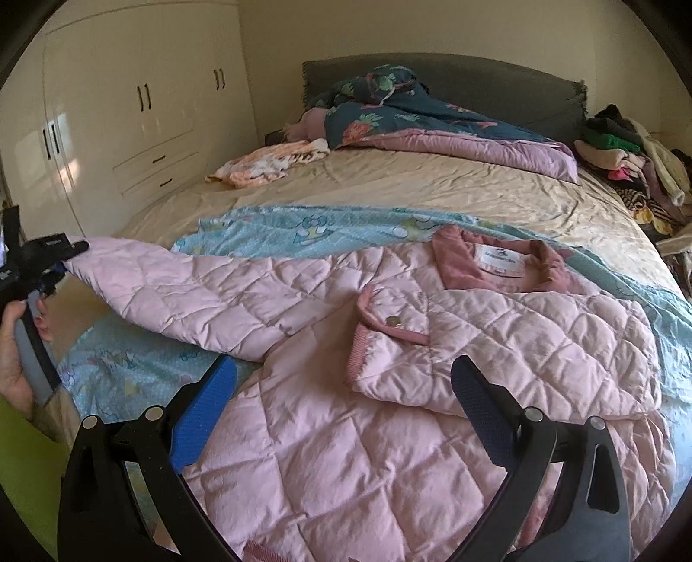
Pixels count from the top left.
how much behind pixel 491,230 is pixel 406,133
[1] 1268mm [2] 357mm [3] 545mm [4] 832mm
[3]
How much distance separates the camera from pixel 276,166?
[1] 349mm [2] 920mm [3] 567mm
[2]
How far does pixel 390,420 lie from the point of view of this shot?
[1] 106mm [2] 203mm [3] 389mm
[2]
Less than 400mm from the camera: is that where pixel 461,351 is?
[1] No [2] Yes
[2]
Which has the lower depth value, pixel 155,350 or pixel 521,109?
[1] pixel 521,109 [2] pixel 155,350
[2]
